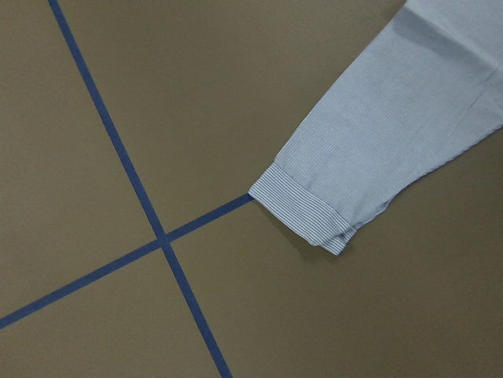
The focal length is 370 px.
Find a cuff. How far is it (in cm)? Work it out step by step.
Pixel: (310, 216)
Endpoints: (259, 178), (345, 244)
Apparent size = √((345 - 259)² + (244 - 178)²) = 108 px
Physical size ≈ 11.3 cm
Distance from the camera = focal length · physical size / apparent size = 370 · 11.3 / 108 = 38.7 cm
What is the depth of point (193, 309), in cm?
37.3
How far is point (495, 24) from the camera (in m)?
0.421
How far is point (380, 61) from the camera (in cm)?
41.7
